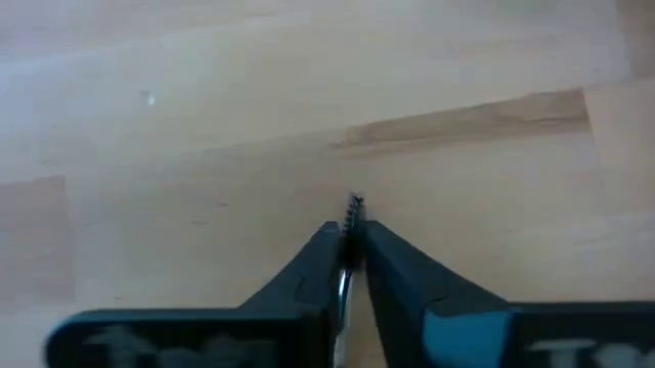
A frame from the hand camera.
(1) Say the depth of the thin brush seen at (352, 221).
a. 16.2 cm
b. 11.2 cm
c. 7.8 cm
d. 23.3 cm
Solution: b
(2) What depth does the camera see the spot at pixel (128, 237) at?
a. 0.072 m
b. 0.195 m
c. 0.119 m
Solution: c
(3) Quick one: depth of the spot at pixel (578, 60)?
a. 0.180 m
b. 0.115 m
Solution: b
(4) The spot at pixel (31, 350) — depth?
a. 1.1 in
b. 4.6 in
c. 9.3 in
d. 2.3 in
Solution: b
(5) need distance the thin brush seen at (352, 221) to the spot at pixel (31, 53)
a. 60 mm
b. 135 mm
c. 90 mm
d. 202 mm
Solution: b
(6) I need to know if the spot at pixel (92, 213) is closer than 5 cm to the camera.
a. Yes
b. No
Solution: b
